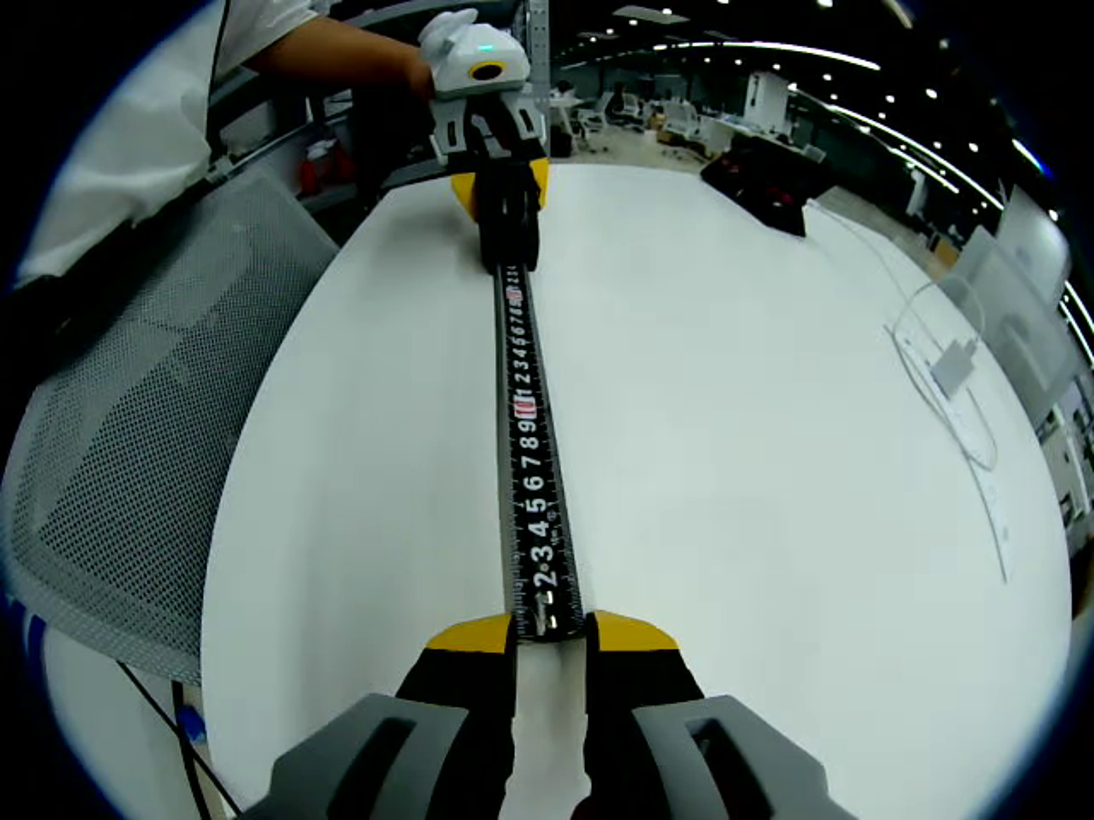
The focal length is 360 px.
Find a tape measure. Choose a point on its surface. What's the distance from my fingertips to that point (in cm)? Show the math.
Where the fingertips would meet: at (562, 600), depth ≈ 12.5 cm
Tape measure: at (549, 614), depth ≈ 11.6 cm
Ahead = object depth − fingertip depth = 11.6 − 12.5 = -0.9 cm
Right of the fingertips ≈ -0.5 cm
Down from the fingertips ≈ 0.1 cm
Total distance = √(ahead² + right² + down²) = √((-0.9)² + (-0.5)² + 0.1²) = 1.0 cm
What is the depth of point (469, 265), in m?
0.267
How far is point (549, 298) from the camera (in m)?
0.237
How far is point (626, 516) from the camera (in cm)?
15.2
